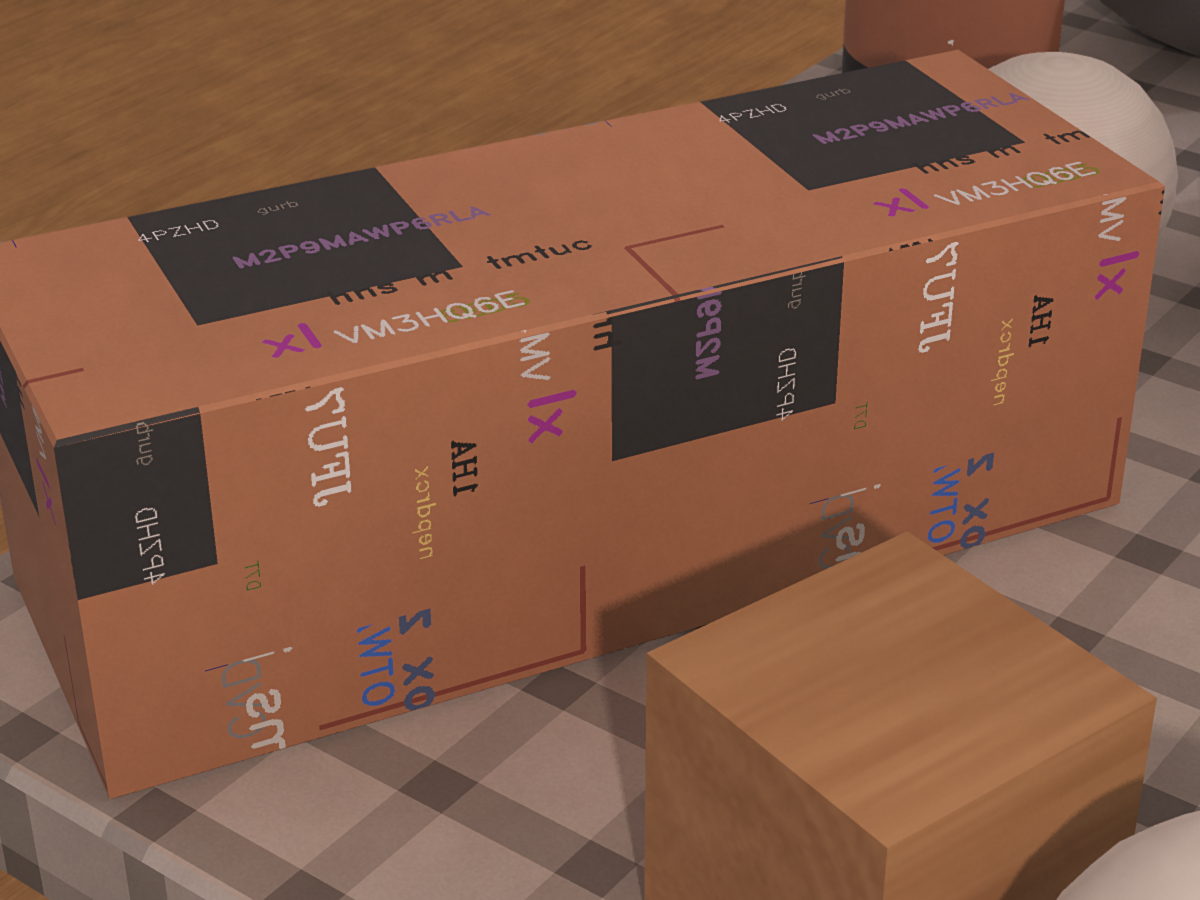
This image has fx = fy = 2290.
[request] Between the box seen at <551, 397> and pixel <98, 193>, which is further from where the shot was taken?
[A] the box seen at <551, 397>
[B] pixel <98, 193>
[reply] [B] pixel <98, 193>
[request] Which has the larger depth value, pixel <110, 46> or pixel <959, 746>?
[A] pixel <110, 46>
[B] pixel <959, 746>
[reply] [A] pixel <110, 46>
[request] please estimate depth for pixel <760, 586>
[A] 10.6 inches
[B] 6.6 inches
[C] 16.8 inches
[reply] [C] 16.8 inches
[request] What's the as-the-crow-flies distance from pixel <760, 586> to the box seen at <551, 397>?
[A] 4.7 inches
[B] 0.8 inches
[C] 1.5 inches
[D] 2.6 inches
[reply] [D] 2.6 inches
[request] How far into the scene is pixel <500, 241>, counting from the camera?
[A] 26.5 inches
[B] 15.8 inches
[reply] [B] 15.8 inches
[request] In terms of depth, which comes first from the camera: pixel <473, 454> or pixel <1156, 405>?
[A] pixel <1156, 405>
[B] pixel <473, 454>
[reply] [B] pixel <473, 454>
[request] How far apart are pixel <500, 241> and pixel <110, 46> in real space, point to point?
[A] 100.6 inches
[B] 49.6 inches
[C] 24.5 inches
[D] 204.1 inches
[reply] [A] 100.6 inches
